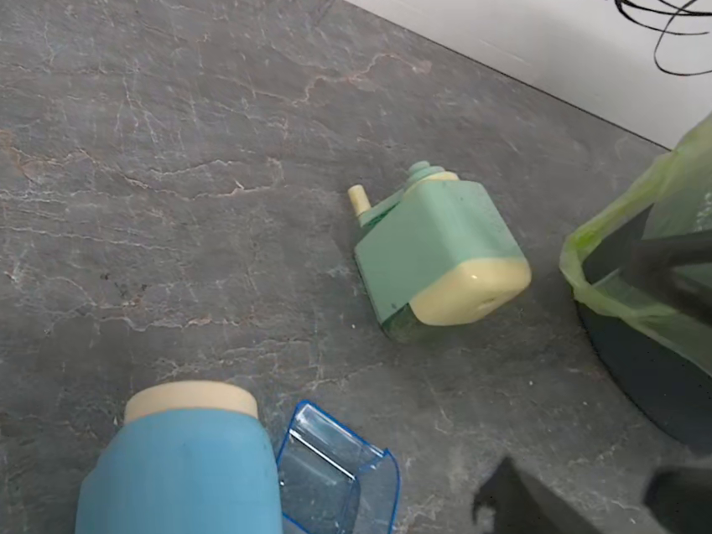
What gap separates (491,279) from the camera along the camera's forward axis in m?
0.322

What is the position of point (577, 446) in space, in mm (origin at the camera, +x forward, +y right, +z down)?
(421, 132, 102)

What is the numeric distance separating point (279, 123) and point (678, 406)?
328 mm

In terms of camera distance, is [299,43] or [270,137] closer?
[270,137]

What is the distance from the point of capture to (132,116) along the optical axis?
1.068 ft

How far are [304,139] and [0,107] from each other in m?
0.210

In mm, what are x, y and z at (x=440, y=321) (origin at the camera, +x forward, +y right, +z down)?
(341, 42, 26)

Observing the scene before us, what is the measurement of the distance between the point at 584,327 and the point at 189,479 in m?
0.385

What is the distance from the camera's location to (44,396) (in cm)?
23.0

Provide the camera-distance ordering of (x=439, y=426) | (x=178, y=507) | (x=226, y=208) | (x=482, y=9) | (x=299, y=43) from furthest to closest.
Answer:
(x=482, y=9), (x=299, y=43), (x=439, y=426), (x=226, y=208), (x=178, y=507)

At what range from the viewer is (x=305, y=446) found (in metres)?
0.300

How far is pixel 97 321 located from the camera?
0.849ft

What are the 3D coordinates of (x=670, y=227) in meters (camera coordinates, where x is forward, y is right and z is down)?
(0.376, 0.174, -0.026)

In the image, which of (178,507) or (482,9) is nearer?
(178,507)

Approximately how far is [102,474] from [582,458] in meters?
0.323

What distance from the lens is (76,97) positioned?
0.305 metres

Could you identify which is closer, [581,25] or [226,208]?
[226,208]

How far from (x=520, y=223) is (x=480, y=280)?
8.46 inches

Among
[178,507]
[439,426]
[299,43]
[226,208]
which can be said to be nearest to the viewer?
[178,507]

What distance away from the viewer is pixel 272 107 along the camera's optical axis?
407 mm

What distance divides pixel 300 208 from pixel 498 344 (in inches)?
6.31

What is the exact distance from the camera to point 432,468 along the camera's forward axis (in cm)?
34.3

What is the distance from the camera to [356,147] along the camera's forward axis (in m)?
0.441
